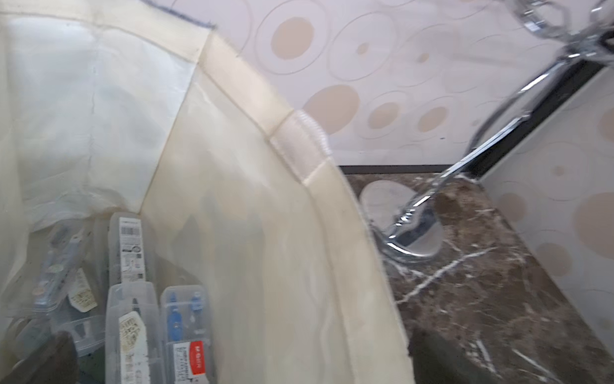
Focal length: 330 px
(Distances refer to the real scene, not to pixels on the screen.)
The Euclidean distance from the spot at pixel [168, 187] to the spot at pixel [136, 158] measures 4 centimeters.
Between the spot at pixel [168, 187] and the spot at pixel [21, 87], the one more in the foreground is the spot at pixel [21, 87].
The spot at pixel [363, 126] has a depth from the camera of 62 centimeters.
Along the camera's viewing axis, the spot at pixel [547, 373] is 55 centimeters out.
From the spot at pixel [407, 263] to the spot at pixel [234, 172] it is 39 centimeters.
